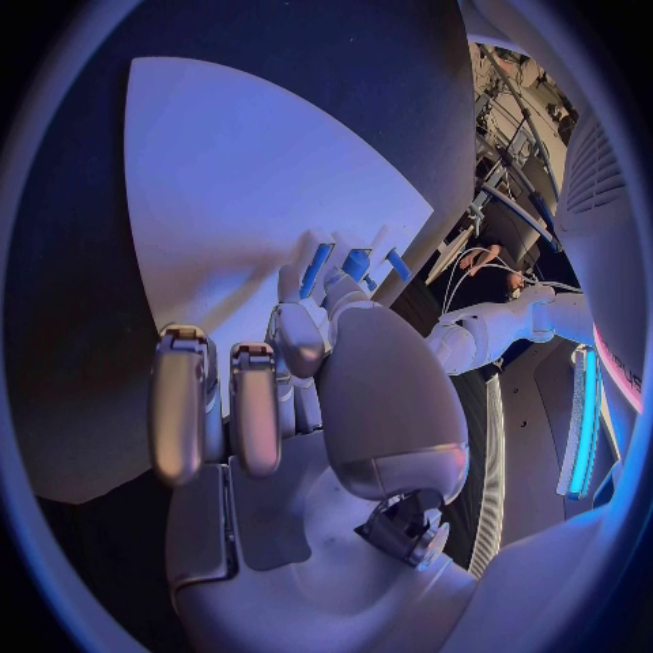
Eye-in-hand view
1. The point at (361, 196) from the point at (215, 230), distance?
[a] 25cm [b] 12cm [c] 51cm
b
2. From the camera, how far is the point at (168, 260)?
[a] 7cm [b] 3cm [c] 12cm [d] 4cm
a
3. What's the z-distance of the point at (411, 193) from the camera?
[a] 10cm [b] 19cm
b
4. which is nearer, the point at (361, 196) or the point at (250, 206)
[a] the point at (250, 206) [b] the point at (361, 196)
a
5. For the point at (361, 153) and the point at (231, 195), which is farther from the camera?
[a] the point at (361, 153) [b] the point at (231, 195)
a
6. How far is the point at (215, 230) from me, looking through this camera?
[a] 8cm [b] 13cm
a
